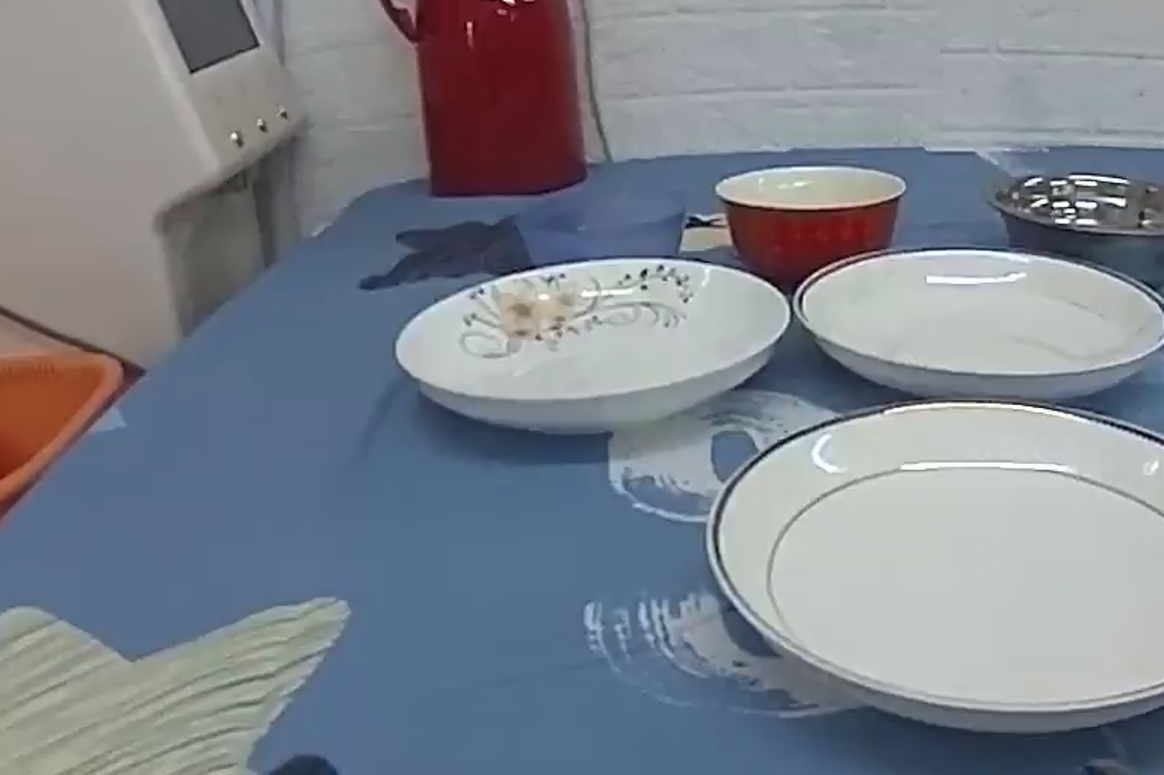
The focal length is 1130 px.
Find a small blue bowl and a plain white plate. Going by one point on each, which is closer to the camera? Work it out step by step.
Small blue bowl: at (564, 227), depth ≈ 80.6 cm
Plain white plate: at (992, 567), depth ≈ 35.9 cm
Compare the depths: 35.9 < 80.6
Closer to the camera: plain white plate
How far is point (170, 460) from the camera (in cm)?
48.1
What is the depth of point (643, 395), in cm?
44.4
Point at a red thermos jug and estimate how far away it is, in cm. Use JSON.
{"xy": [489, 29], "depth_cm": 86.1}
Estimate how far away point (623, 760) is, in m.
0.300
